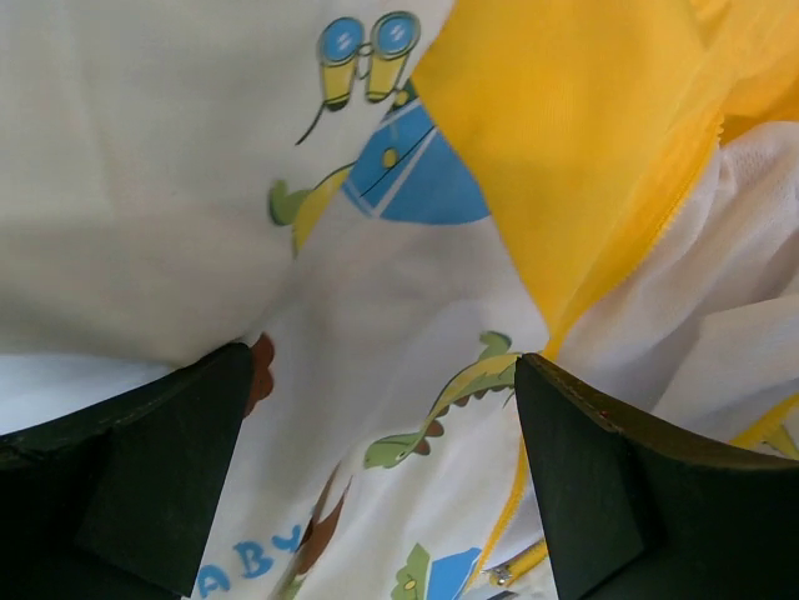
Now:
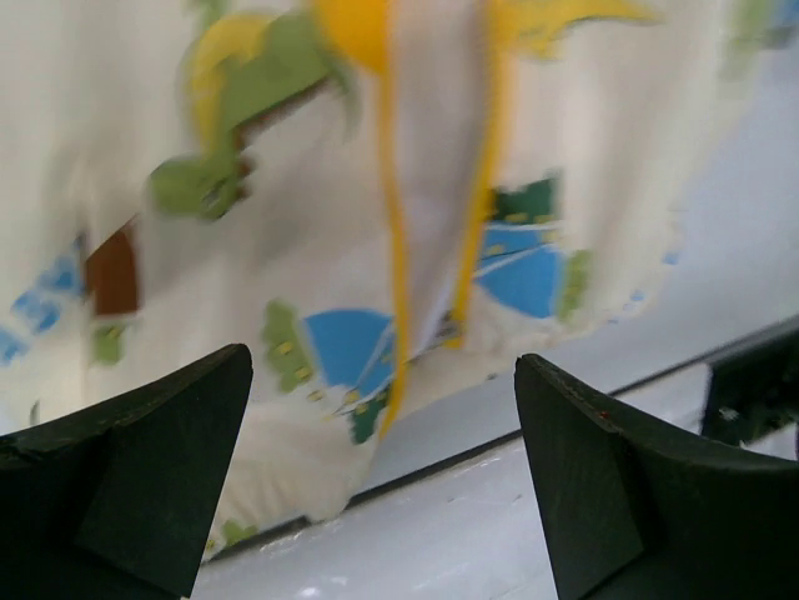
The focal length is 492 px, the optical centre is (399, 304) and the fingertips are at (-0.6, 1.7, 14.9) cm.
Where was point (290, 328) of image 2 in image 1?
[424, 569]
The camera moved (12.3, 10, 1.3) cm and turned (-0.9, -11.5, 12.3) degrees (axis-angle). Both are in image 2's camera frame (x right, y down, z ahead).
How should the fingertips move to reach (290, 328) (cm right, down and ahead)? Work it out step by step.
Same point in image 1: (424, 569)
Lens distortion: small
Without the rotation = (424, 569) rotated by (0.9, 11.5, -12.3) degrees = (582, 548)
Shift in x = 582 - 290 = 292 px
Pixels from centre = 582 - 399 = 183 px
Depth = (focal length * move right - pixels from centre * move ahead) / shift = (492 * 12.3 - 183 * 1.3) / 292 = (6051.6 - 237.9) / 292 = 5813.7 / 292 = 19.9 cm
Right of the camera = (x - centre x) * depth / focal length = (290 - 399) * 19.9 / 492 = -4.4 cm
Down from the camera = (y - centre y) * depth / focal length = (328 - 304) * 19.9 / 492 = 1.0 cm
From the fingertips = (right, down, depth) - fingertips = (-4.4, 1.0, 19.9) - (-0.6, 1.7, 14.9) = (-3.8, -0.7, 5.0) cm
Would the fingertips close on that exact spot? no
